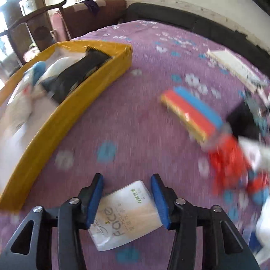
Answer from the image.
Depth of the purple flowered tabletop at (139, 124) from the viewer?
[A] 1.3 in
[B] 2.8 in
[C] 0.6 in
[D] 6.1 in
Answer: D
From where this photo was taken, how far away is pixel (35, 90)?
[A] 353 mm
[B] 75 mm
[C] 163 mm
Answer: C
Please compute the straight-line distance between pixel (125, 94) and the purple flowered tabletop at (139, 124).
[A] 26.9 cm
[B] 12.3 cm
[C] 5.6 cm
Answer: C
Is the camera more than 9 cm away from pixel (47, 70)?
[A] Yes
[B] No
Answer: A
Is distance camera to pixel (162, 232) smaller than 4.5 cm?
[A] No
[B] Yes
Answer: A
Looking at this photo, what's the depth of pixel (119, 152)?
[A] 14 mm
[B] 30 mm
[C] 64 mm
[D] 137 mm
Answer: D
